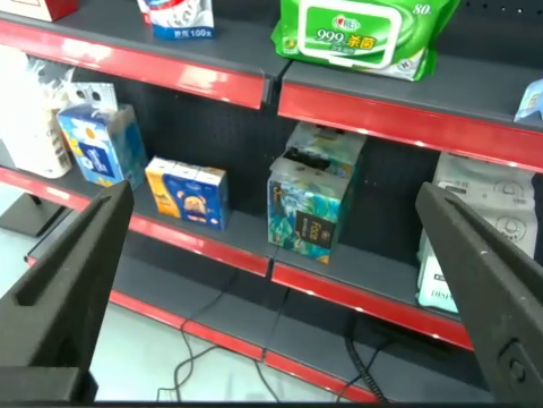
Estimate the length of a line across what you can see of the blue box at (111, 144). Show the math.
Actual size ≈ 15.3 cm
Opposite edges: (73, 156), (141, 136)
Apparent size = √((141 − 73)² + (156 − 136)²) = 71 px
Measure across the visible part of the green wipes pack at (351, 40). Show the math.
Actual size ≈ 19.4 cm
Opposite edges: (273, 40), (432, 40)
Apparent size = 432 − 273 = 159 px
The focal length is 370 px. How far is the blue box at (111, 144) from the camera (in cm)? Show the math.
Depth = focal length × actual size ÷ apparent size = 370 × 15.3 ÷ 71 = 79.7 cm
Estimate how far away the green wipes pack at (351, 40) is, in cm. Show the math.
Depth = focal length × actual size ÷ apparent size = 370 × 19.4 ÷ 159 = 45.1 cm
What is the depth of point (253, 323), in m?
1.00
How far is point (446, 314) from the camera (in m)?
0.65
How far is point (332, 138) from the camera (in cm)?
68.9
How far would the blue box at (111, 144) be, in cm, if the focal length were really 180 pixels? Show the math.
Depth = focal length × actual size ÷ apparent size = 180 × 15.3 ÷ 71 = 38.8 cm
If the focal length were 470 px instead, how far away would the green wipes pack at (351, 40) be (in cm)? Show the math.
Depth = focal length × actual size ÷ apparent size = 470 × 19.4 ÷ 159 = 57.3 cm
